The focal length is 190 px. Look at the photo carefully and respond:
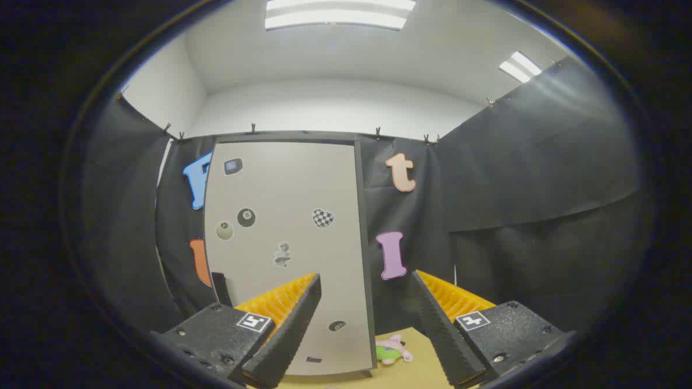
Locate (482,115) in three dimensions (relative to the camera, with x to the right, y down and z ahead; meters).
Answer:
(0.643, -0.451, 0.636)

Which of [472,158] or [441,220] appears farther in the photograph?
[441,220]

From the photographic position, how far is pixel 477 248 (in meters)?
0.746

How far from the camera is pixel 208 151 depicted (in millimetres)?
921

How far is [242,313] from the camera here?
0.209ft

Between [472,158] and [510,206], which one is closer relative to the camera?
[510,206]

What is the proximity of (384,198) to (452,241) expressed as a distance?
508 millimetres

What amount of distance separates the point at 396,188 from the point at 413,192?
11.6 cm

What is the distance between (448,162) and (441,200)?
25.6cm

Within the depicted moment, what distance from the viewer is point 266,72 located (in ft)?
5.413

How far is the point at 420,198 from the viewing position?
3.601 feet

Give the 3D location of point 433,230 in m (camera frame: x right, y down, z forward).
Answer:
(0.516, 0.243, 1.011)

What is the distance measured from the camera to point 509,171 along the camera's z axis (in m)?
0.552

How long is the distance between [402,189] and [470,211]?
1.450 feet

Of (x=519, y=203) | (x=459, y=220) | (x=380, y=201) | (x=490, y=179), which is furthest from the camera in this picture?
(x=380, y=201)

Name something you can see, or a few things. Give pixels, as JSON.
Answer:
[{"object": "tan desk", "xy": [407, 378]}, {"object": "tall pale shoe cabinet", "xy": [284, 245]}]

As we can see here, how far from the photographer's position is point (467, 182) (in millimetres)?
802

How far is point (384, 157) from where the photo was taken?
1160 millimetres
